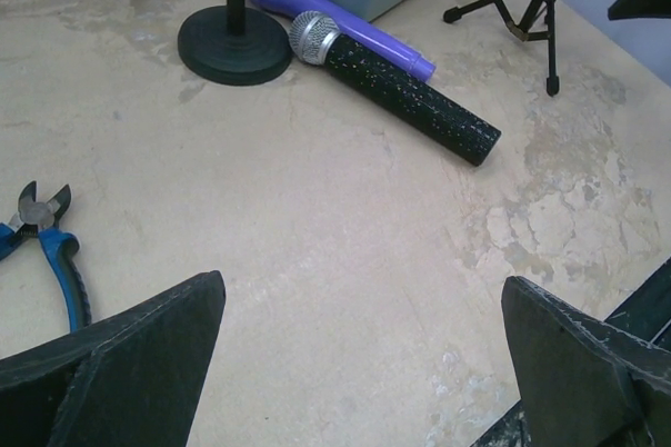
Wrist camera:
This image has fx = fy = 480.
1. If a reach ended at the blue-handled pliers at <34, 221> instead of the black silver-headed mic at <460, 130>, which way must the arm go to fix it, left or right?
right
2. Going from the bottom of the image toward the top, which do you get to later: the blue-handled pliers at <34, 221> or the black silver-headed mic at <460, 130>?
the black silver-headed mic
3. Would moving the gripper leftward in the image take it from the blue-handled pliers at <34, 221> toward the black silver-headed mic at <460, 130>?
no
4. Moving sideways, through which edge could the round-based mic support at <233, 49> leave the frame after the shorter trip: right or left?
left
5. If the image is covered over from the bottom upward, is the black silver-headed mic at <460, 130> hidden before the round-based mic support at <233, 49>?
yes
